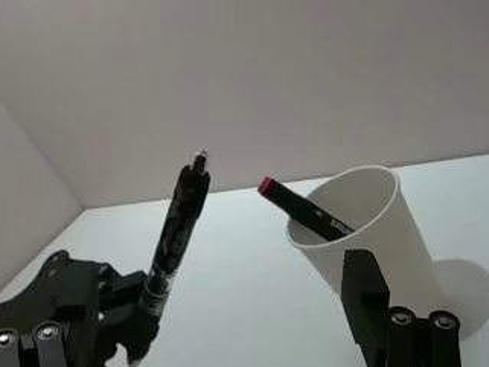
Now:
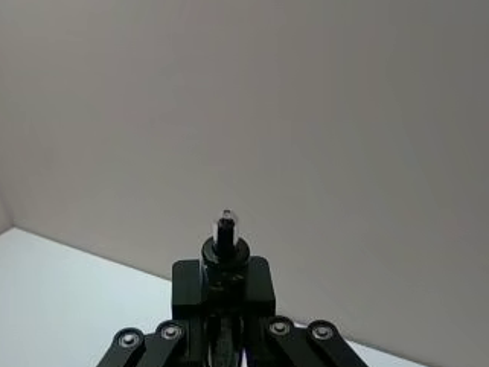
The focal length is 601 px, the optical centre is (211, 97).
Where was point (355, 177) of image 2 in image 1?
[348, 31]
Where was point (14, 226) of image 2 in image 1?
[86, 208]
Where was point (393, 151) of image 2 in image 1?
out of view
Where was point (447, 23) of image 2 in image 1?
out of view
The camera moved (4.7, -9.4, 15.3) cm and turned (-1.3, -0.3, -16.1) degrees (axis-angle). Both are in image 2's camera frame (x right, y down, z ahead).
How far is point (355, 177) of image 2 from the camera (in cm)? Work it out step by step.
Match in image 1: (348, 31)
Lens distortion: small
With the camera's turn undone = (348, 31) rotated by (1.3, 0.3, 16.1) degrees = (366, 58)
Disparity in y = 58 − 177 = -119 px
Pixels from centre = 58 − 97 = -39 px
Depth = (focal length × move down − pixels from centre × move ahead) ÷ disparity = (601 × (-9.4) − (-39) × 15.3) ÷ (-119) = (-5649.4 − (-596.7)) ÷ (-119) = -5052.7 ÷ (-119) = 42.5 cm
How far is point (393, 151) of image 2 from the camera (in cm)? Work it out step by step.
Match in image 1: out of view, so can't triangulate
Depth by eye ≈ 39.5 cm
